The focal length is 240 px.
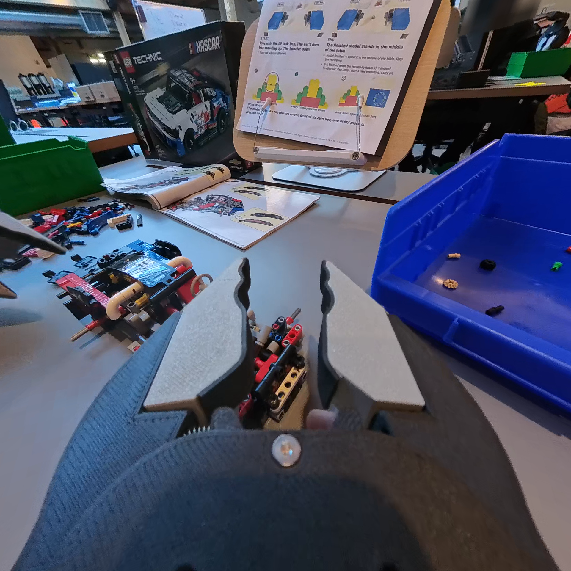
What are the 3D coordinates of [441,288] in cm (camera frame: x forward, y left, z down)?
(24.7, -16.0, 0.3)

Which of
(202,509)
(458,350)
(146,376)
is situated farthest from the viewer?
(458,350)

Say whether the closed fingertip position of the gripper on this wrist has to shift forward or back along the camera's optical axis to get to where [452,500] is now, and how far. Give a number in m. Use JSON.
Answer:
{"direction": "back", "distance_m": 0.109}

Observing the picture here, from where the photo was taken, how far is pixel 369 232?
34.7cm

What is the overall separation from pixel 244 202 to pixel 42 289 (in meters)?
0.32

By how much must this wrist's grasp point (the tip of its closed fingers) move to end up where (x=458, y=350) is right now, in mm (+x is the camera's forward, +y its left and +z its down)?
(27, -130, 63)

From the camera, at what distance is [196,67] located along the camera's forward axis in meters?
0.52

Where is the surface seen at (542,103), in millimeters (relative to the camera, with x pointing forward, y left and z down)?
(1413, -1518, -1071)

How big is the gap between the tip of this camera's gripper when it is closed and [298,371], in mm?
79

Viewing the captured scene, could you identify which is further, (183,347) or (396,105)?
(396,105)

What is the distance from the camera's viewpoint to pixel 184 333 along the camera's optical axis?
8.3cm

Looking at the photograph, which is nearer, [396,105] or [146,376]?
[146,376]

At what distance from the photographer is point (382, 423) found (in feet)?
0.20

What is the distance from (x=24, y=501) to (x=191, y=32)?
0.72 meters

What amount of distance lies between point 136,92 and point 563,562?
39.94 inches

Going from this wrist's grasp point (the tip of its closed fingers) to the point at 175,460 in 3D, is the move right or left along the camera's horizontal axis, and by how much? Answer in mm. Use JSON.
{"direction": "left", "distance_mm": 22}

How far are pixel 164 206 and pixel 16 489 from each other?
425 millimetres

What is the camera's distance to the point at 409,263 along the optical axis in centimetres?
22.8

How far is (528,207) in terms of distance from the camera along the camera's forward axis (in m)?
0.31

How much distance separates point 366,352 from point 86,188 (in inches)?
29.08

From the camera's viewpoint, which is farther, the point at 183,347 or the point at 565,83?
the point at 565,83

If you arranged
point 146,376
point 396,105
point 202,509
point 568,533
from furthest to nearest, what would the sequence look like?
point 396,105, point 568,533, point 146,376, point 202,509

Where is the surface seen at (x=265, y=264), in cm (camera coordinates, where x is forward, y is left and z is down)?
(30.8, 2.6, -2.7)

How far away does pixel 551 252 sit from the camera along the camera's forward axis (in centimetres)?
27.4

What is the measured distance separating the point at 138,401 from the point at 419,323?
188mm

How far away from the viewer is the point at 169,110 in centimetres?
63.8

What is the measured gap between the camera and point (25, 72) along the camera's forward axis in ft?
16.30
